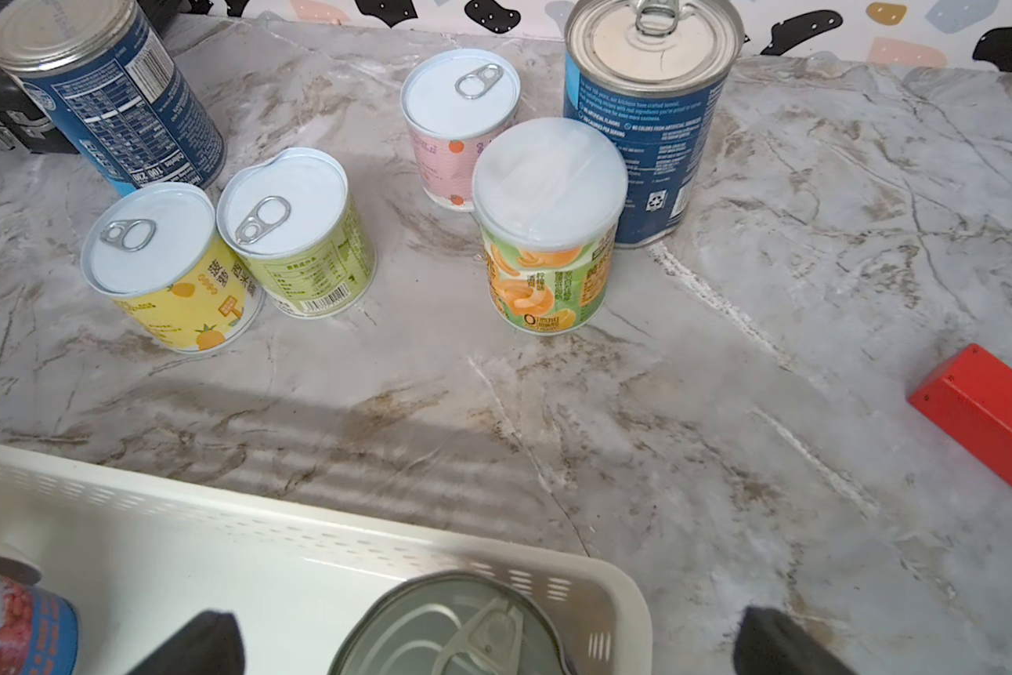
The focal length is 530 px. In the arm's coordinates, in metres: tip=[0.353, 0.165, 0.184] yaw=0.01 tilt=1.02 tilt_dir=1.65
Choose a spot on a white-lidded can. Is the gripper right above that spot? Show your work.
White-lidded can: at (286, 212)
Spot straight below the gripper: (518, 652)
Error right in the picture ≈ -0.128 m
Error up in the picture ≈ 0.200 m
Picture right, in the arm's axes = (cos(yaw), sin(yaw)) = (cos(0.01), sin(0.01)) = (1.000, 0.010)
Picture up, in the arm's axes = (-sin(yaw), cos(yaw)) = (-0.010, 1.000)
Move = error right × picture right + error up × picture up = -0.128 × (1.000, 0.010) + 0.200 × (-0.010, 1.000) = (-0.130, 0.199) m
Goal = tip + move = (0.353, 0.165) + (-0.130, 0.199) = (0.223, 0.364) m
Length of the move = √((-0.130)² + 0.199²) = 0.238 m
Lined up (within 0.02 m)? 0.238 ≥ 0.02, so no
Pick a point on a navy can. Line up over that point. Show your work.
Navy can: at (72, 39)
Spot straight below the gripper: (518, 652)
Error right in the picture ≈ -0.251 m
Error up in the picture ≈ 0.286 m
Picture right, in the arm's axes = (cos(yaw), sin(yaw)) = (cos(0.01), sin(0.01)) = (1.000, 0.010)
Picture up, in the arm's axes = (-sin(yaw), cos(yaw)) = (-0.010, 1.000)
Move = error right × picture right + error up × picture up = -0.251 × (1.000, 0.010) + 0.286 × (-0.010, 1.000) = (-0.254, 0.283) m
Goal = tip + move = (0.353, 0.165) + (-0.254, 0.283) = (0.099, 0.448) m
Length of the move = √((-0.254)² + 0.283²) = 0.380 m
Lined up to begin with (within 0.02 m)? 0.380 ≥ 0.02, so no
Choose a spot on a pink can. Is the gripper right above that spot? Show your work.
Pink can: at (458, 95)
Spot straight below the gripper: (518, 652)
Error right in the picture ≈ -0.034 m
Error up in the picture ≈ 0.283 m
Picture right, in the arm's axes = (cos(yaw), sin(yaw)) = (cos(0.01), sin(0.01)) = (1.000, 0.010)
Picture up, in the arm's axes = (-sin(yaw), cos(yaw)) = (-0.010, 1.000)
Move = error right × picture right + error up × picture up = -0.034 × (1.000, 0.010) + 0.283 × (-0.010, 1.000) = (-0.037, 0.283) m
Goal = tip + move = (0.353, 0.165) + (-0.037, 0.283) = (0.316, 0.448) m
Length of the move = √((-0.037)² + 0.283²) = 0.285 m
Lined up (within 0.02 m)? 0.285 ≥ 0.02, so no
